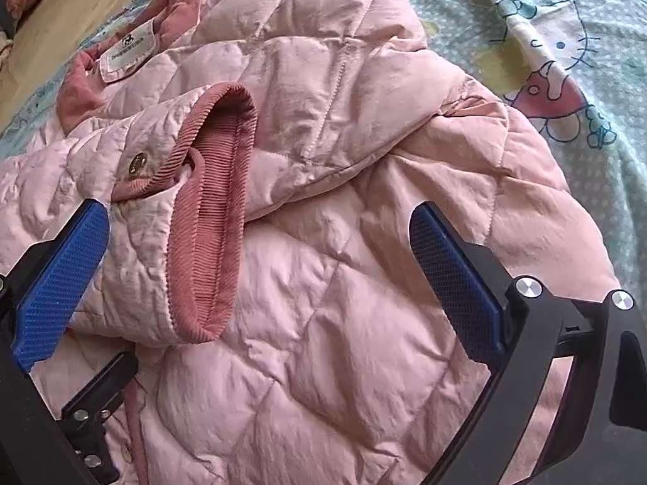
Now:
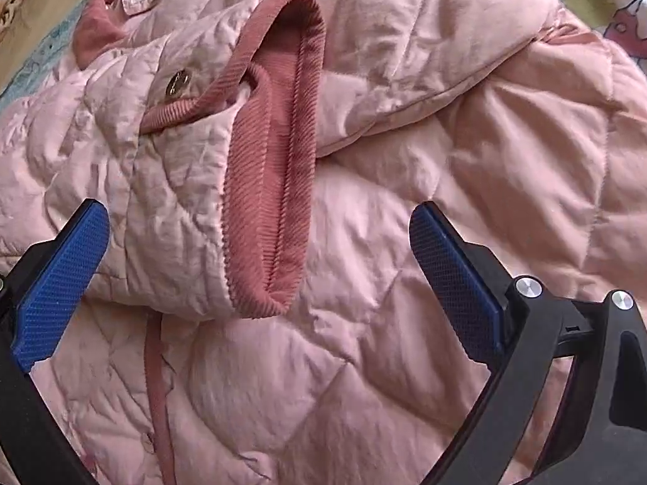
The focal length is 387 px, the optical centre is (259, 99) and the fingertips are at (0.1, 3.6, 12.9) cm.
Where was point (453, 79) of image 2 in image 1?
[357, 156]
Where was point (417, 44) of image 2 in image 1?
[329, 126]
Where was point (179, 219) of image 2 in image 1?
[137, 270]
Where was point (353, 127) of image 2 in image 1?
[277, 197]
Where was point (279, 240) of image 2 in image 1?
[216, 285]
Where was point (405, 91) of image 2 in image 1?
[317, 167]
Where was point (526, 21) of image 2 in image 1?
[426, 100]
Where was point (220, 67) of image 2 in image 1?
[166, 155]
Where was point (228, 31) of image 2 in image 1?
[173, 124]
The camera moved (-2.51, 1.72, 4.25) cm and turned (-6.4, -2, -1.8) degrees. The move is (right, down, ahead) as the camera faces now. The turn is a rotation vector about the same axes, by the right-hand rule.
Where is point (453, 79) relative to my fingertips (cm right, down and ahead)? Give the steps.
In image 1: (357, 156)
Lens distortion: too large to triangulate
Estimated depth ≈ 14.4 cm
Right of the camera ≈ 7.9 cm
Down from the camera ≈ -0.8 cm
Offset = (right, down, depth) - fingertips = (7.9, -0.8, 14.4) - (0.1, 3.6, 12.9) = (7.8, -4.4, 1.5) cm
Between the fingers? no
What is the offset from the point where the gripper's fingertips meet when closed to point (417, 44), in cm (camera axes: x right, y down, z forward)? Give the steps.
In image 1: (329, 126)
Lens distortion: too large to triangulate
Estimated depth ≈ 15.5 cm
Right of the camera ≈ 6.8 cm
Down from the camera ≈ -2.4 cm
Offset = (right, down, depth) - fingertips = (6.8, -2.4, 15.5) - (0.1, 3.6, 12.9) = (6.7, -6.0, 2.6) cm
Between the fingers? no
